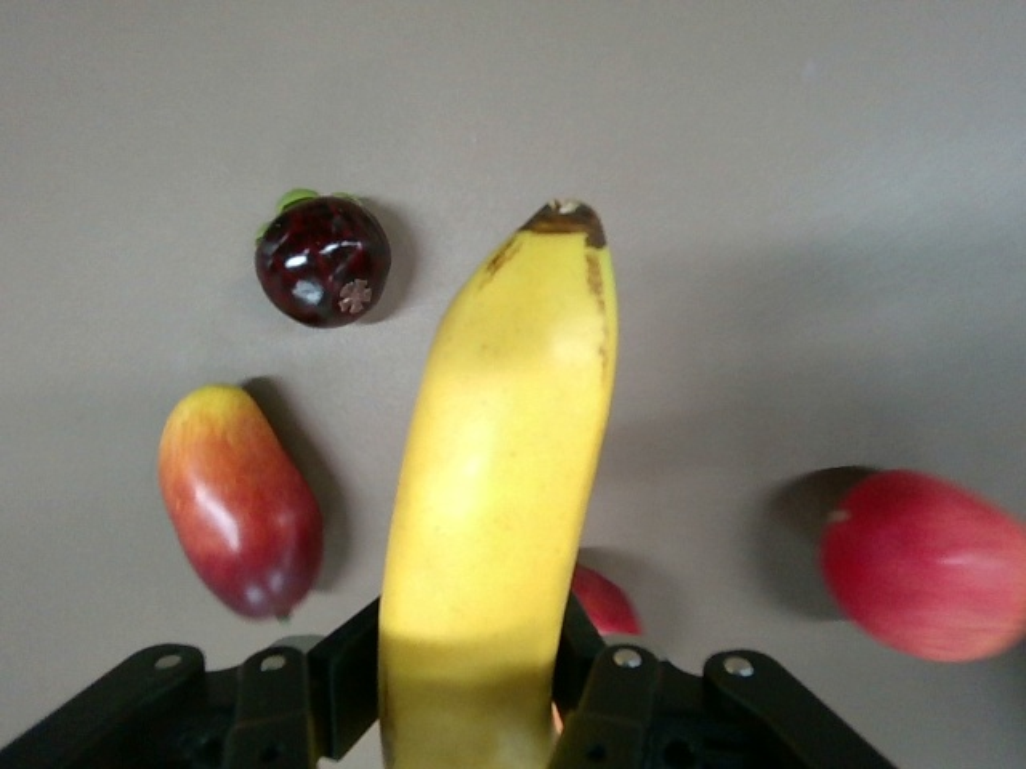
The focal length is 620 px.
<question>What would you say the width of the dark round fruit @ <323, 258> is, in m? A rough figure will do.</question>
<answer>0.06 m</answer>
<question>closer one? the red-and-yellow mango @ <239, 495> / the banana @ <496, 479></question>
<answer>The banana</answer>
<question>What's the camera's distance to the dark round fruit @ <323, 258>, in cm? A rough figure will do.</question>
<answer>27 cm</answer>
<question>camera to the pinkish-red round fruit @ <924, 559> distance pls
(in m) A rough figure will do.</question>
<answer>0.24 m</answer>
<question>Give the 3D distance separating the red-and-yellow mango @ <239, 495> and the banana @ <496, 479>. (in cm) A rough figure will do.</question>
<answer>23 cm</answer>
